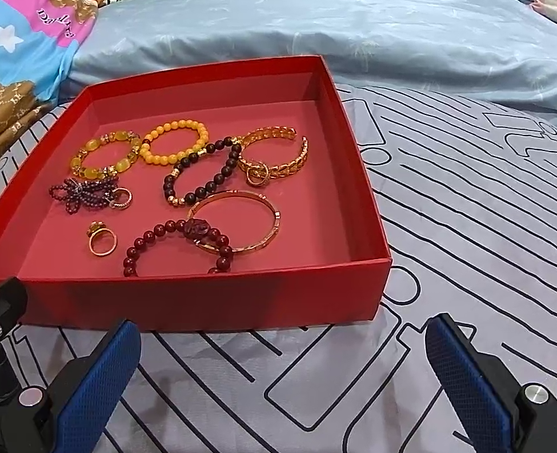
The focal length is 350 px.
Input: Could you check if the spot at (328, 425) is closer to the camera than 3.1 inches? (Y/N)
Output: N
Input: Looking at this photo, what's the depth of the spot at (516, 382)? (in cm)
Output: ~6.5 centimeters
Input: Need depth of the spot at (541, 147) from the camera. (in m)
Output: ~0.270 meters
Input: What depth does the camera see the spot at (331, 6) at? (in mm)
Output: ~497 millimeters
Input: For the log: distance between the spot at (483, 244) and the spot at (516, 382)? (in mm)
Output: ~153 millimeters
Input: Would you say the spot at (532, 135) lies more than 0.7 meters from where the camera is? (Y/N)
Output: N
